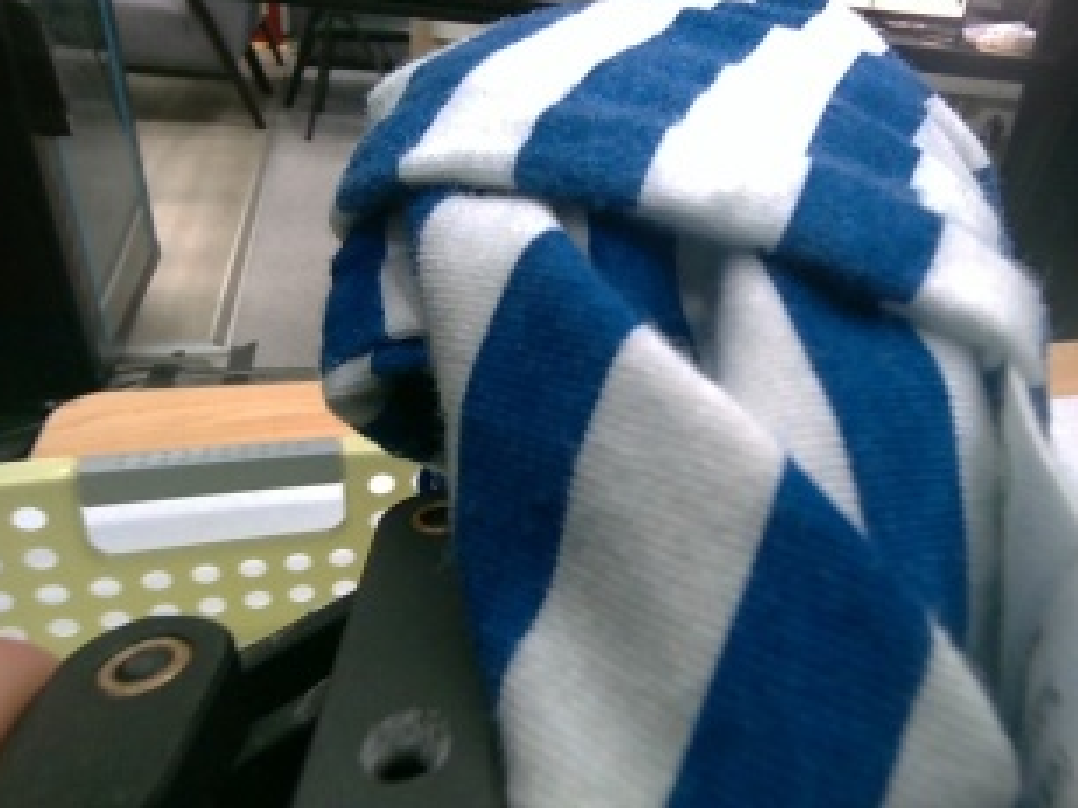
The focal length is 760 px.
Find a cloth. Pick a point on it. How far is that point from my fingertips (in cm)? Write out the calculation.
Where the fingertips would meet: at (687, 402), depth ≈ 11.2 cm
Cloth: at (719, 404), depth ≈ 5.8 cm
Forward = object depth − fingertip depth = 5.8 − 11.2 = -5.4 cm
Right of the fingertips ≈ -0.2 cm
Down from the fingertips ≈ -0.1 cm
Distance = √(forward² + right² + down²) = √((-5.4)² + (-0.2)² + (-0.1)²) = 5.4 cm
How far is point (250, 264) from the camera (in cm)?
201.8
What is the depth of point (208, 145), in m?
2.741
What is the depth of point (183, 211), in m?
2.239
